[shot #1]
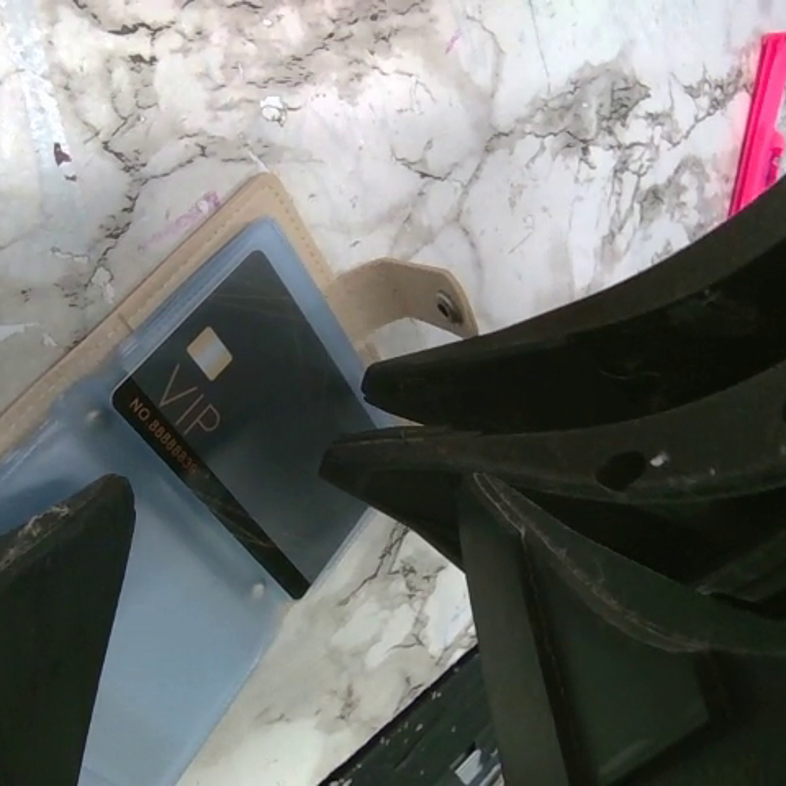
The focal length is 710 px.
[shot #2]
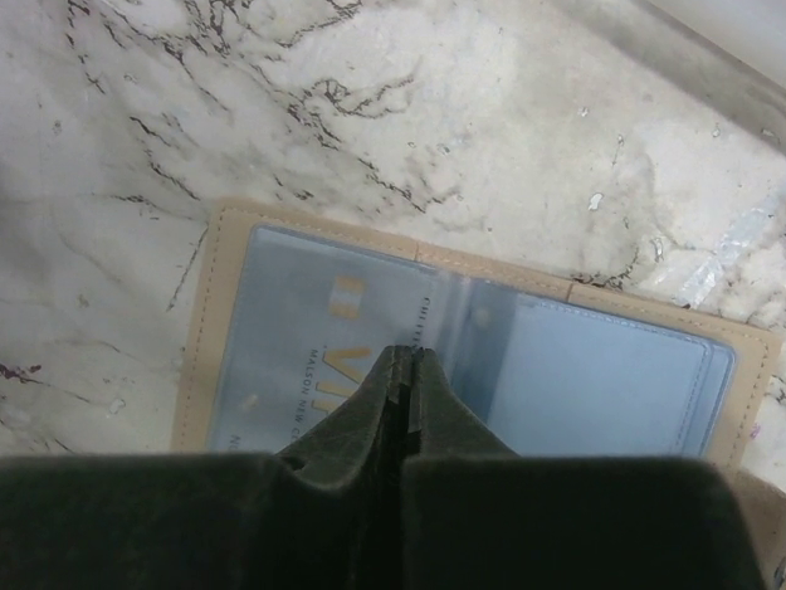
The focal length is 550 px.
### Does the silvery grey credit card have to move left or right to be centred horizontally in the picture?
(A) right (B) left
B

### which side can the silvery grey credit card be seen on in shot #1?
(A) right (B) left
B

